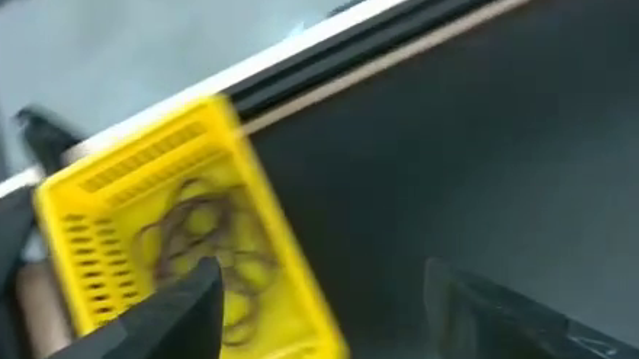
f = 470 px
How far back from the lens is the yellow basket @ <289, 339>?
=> 25.7 cm
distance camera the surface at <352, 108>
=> 29.3 cm
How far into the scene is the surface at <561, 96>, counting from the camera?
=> 28.5 cm
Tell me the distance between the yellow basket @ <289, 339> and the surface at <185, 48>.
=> 112.2 cm
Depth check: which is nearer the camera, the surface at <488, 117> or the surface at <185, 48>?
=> the surface at <488, 117>
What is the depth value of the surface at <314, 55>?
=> 28.5 cm
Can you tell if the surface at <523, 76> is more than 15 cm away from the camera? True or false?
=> true
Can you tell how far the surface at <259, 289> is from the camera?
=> 26.7 cm
